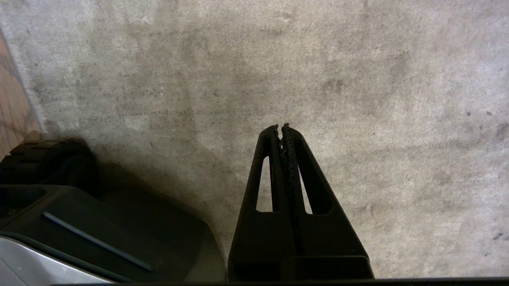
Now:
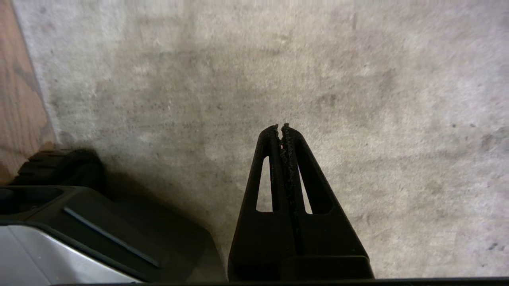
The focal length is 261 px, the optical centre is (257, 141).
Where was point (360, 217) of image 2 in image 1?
[364, 207]
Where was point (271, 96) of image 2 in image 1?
[272, 81]
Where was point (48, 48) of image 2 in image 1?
[23, 27]
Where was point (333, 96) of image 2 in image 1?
[340, 81]
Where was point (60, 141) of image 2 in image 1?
[46, 130]
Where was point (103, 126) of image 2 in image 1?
[91, 115]
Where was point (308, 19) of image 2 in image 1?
out of view
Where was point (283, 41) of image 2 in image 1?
[286, 20]
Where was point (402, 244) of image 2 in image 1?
[405, 234]
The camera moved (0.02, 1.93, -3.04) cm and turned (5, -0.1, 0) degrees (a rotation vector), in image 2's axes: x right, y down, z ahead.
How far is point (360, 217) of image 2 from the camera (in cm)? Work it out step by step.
In image 1: (364, 207)
Lens distortion: small
Without the rotation = (364, 207) rotated by (-5, 0.1, 0) degrees = (367, 232)
Parallax in y = 232 − 217 = 15 px
Pixels from centre = 232 − 141 = 91 px
Depth = (focal length × move down − pixels from centre × move ahead) ÷ parallax = (261 × 1.93 − 91 × (-3.04)) ÷ 15 = (503.73 − (-276.64)) ÷ 15 = 780.37 ÷ 15 = 52.0 cm
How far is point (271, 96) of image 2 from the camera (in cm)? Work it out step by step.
In image 1: (272, 81)
Lens distortion: small
Without the rotation = (272, 81) rotated by (-5, 0.1, 0) degrees = (272, 105)
Parallax in y = 105 − 96 = 9 px, too small to triangulate
Depth by eye ≈ 44.4 cm
